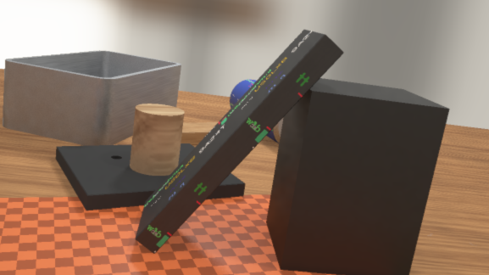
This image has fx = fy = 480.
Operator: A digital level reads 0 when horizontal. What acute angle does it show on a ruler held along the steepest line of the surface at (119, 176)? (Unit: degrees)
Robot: 0
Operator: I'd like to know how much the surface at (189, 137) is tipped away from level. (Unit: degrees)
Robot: 90
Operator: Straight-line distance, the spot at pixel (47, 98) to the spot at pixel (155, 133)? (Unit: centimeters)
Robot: 14.5
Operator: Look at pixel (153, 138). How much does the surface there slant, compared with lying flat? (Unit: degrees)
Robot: 90
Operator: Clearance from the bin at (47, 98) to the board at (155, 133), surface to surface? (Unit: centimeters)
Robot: 2.7
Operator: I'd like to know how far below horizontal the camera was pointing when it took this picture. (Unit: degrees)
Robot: 15
